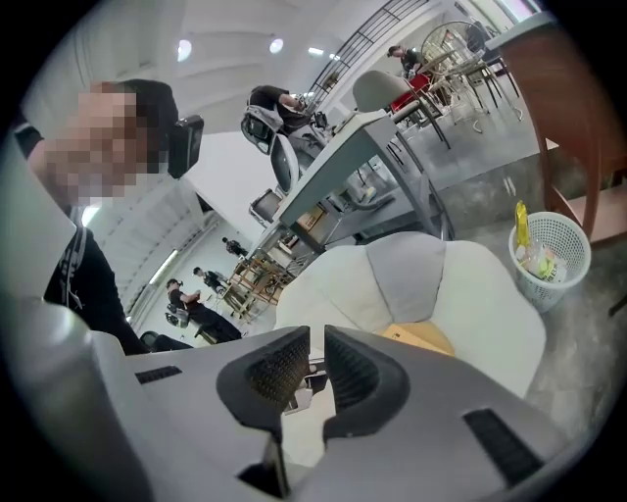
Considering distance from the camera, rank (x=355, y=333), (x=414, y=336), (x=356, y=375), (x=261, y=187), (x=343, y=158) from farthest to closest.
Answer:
(x=261, y=187)
(x=343, y=158)
(x=414, y=336)
(x=355, y=333)
(x=356, y=375)

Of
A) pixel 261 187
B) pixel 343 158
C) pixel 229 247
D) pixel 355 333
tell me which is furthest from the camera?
pixel 229 247

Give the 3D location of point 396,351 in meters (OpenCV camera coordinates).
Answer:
(0.040, 0.051, 0.063)

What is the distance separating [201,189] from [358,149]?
8.874 feet

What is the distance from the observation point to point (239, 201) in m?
2.37

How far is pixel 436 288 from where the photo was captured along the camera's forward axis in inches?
14.60

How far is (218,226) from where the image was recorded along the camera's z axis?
12.972 feet

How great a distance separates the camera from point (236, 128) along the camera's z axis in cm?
297.4

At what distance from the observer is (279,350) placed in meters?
0.08

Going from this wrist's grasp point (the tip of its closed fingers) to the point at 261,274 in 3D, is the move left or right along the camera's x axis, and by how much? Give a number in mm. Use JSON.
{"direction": "left", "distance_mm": 756}

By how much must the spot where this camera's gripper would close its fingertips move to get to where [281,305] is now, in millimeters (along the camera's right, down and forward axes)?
(-146, 171, 487)

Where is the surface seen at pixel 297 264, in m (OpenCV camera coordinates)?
(-0.297, 0.175, 2.098)

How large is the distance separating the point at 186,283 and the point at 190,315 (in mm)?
2049

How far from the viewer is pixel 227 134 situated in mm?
2580

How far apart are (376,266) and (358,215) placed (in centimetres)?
47.3

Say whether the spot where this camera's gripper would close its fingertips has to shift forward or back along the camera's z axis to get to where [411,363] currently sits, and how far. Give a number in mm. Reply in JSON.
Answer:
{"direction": "back", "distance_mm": 55}

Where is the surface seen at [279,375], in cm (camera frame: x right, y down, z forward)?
(-2.5, 8.0, 7.9)

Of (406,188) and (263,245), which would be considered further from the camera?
(263,245)

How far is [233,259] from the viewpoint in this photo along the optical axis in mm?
3919

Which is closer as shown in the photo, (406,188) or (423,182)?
(406,188)

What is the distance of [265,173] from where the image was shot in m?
2.88

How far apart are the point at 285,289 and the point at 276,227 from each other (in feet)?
3.44

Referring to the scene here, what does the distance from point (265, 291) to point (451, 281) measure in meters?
2.00

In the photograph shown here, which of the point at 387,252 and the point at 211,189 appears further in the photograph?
the point at 211,189

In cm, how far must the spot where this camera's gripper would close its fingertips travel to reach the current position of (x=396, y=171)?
42.9

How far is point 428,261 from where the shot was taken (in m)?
0.38

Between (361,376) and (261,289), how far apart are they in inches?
80.71
